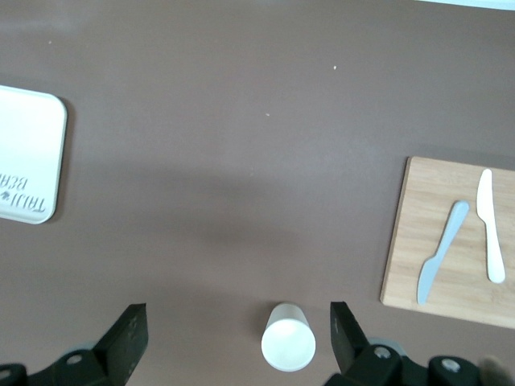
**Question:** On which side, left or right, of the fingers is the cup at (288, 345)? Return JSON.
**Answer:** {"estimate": "right"}

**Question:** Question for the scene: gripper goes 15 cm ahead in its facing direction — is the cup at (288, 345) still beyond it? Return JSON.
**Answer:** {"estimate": true}

